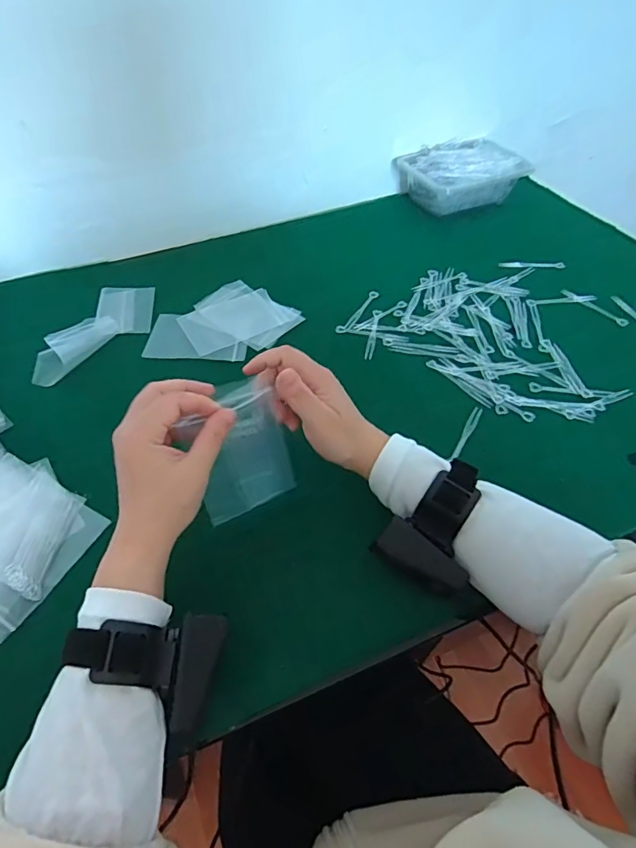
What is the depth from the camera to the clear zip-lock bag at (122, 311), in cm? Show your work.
Edge pixels: (96, 311), (153, 310)
Physical size across the view ≈ 7.3 cm
Size in pixels = √((153 - 96)² + (311 - 310)²) = 57 px
Focal length ≈ 480 px
Distance = focal length × physical size / size in pixels = 480 × 7.3 / 57 = 61.5 cm
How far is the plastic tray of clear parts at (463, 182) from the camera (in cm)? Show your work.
Edge pixels: (402, 191), (529, 160)
Physical size across the view ≈ 20.7 cm
Size in pixels = √((529 - 402)² + (191 - 160)²) = 131 px
Distance = focal length × physical size / size in pixels = 480 × 20.7 / 131 = 75.8 cm
